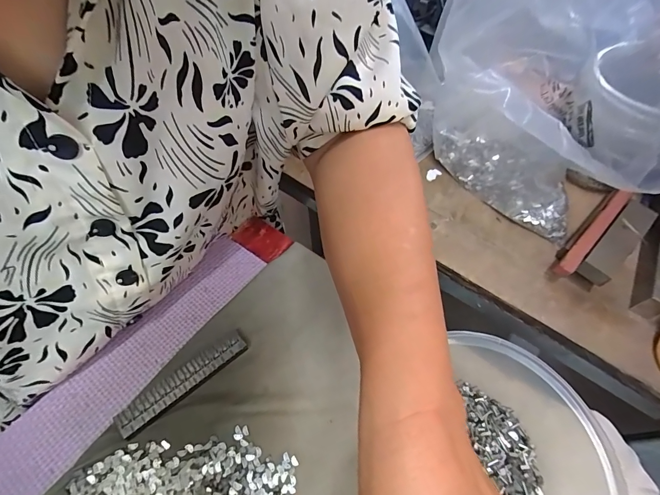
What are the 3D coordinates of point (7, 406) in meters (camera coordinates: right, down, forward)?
(-0.292, 0.144, 0.311)

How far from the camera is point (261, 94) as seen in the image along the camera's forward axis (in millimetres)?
213

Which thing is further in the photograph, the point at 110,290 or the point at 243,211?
the point at 243,211

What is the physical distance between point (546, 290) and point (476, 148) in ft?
0.547

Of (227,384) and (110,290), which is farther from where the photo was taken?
(227,384)

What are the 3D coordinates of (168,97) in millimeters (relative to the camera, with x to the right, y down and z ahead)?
(-81, -76, 173)

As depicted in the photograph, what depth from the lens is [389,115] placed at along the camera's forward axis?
20.9 cm

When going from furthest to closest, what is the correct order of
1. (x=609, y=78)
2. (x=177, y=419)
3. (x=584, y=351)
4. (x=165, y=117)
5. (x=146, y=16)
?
(x=609, y=78) → (x=584, y=351) → (x=177, y=419) → (x=165, y=117) → (x=146, y=16)

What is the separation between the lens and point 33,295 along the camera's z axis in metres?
0.198

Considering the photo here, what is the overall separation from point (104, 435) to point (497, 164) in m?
0.424

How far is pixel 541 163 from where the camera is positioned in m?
0.365

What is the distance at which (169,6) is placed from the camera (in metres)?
0.153

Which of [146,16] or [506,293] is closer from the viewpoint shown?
[146,16]

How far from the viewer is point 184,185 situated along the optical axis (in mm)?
203

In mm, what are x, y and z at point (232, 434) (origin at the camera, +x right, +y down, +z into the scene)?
(-70, 135, 246)

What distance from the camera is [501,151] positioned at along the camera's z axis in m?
0.382

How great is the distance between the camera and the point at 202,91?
181 millimetres

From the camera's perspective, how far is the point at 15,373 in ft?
0.725

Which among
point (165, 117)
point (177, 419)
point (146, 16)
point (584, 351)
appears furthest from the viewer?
point (584, 351)

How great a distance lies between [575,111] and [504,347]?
0.851 feet

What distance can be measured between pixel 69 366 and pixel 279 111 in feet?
0.752

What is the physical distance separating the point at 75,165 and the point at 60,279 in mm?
76

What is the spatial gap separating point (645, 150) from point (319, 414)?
31.3 centimetres
